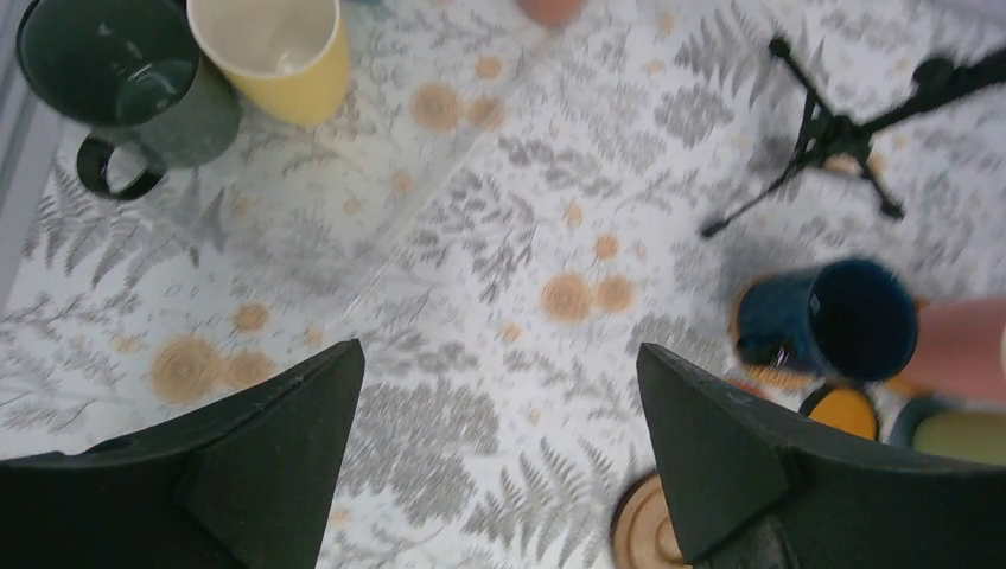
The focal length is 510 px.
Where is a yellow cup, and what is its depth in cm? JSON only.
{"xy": [274, 42], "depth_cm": 35.7}
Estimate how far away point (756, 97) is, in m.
0.453
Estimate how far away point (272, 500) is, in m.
0.093
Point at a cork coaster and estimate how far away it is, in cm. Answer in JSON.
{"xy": [644, 542], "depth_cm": 39.0}
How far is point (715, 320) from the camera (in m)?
0.427
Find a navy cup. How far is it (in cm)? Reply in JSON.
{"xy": [826, 317], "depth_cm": 41.9}
